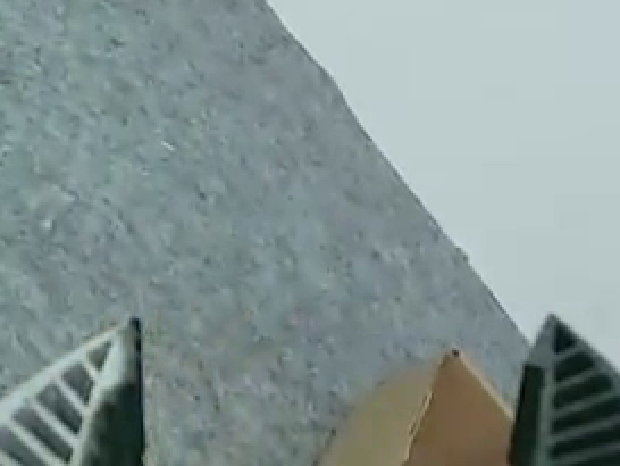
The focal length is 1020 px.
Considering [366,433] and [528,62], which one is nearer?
[366,433]

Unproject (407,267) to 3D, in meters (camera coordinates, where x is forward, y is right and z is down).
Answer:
(0.463, 0.044, 0.015)

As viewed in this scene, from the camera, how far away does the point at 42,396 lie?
0.11 metres

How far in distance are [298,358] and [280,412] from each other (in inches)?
1.14

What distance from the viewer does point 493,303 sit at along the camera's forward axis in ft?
1.67

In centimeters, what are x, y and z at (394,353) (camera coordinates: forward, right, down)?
(41.3, 3.4, 4.8)

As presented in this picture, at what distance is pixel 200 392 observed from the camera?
31.7 cm

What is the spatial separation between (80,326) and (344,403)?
0.378ft

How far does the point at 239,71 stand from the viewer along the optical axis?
445mm

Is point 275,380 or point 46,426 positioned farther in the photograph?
point 275,380

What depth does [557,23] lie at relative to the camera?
0.46 metres

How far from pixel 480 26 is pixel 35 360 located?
0.912 feet

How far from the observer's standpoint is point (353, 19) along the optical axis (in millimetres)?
488

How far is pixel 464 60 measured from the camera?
477 millimetres

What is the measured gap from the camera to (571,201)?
48.4 cm

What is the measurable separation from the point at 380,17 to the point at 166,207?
0.18 m

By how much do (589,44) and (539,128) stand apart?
0.04 metres

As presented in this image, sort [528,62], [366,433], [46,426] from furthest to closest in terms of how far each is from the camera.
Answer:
[528,62], [366,433], [46,426]

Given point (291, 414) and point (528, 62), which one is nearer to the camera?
point (291, 414)

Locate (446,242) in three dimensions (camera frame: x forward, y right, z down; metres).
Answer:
(0.506, 0.067, 0.004)

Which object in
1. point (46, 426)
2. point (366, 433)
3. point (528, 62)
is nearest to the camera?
point (46, 426)

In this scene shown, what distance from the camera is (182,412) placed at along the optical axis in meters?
0.31

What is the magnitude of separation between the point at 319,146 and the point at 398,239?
56 millimetres
